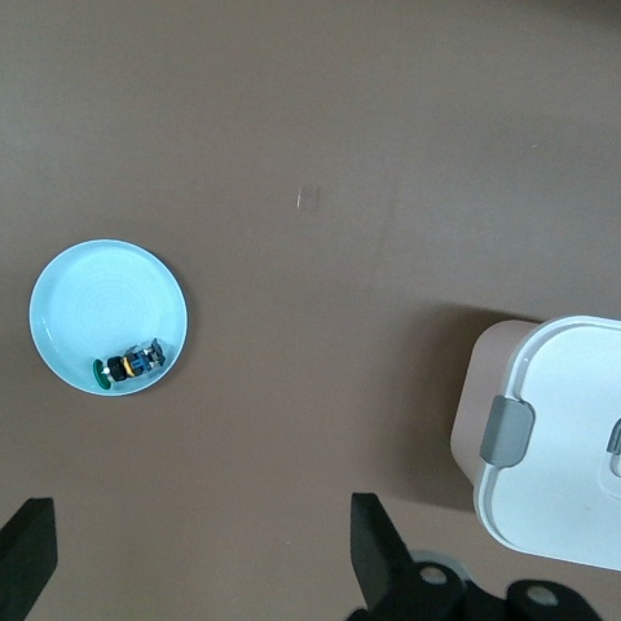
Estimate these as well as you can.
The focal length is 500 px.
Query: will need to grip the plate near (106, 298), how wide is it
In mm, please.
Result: 185
